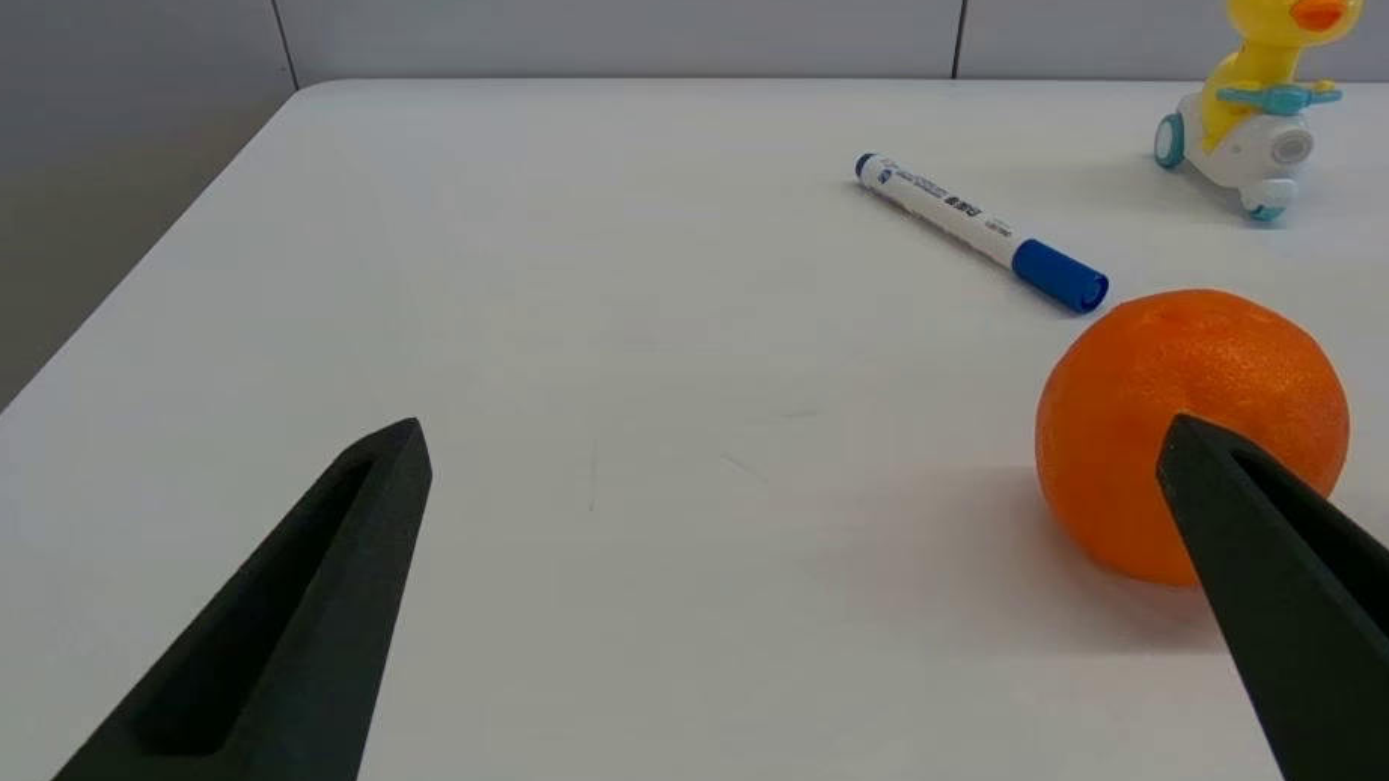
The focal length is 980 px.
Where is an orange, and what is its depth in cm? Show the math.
Pixel: (1192, 352)
Edges: (1054, 514), (1313, 338)
Apparent span = √((1313 − 1054)² + (514 − 338)²) = 313 px
Real span ≈ 7.6 cm
Depth = focal length × real span / apparent span = 980 × 7.6 / 313 = 23.8 cm
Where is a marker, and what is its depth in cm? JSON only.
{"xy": [1044, 269], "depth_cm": 38.8}
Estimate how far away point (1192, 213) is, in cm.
45.5
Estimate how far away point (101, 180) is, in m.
0.634
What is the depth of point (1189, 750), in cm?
23.3
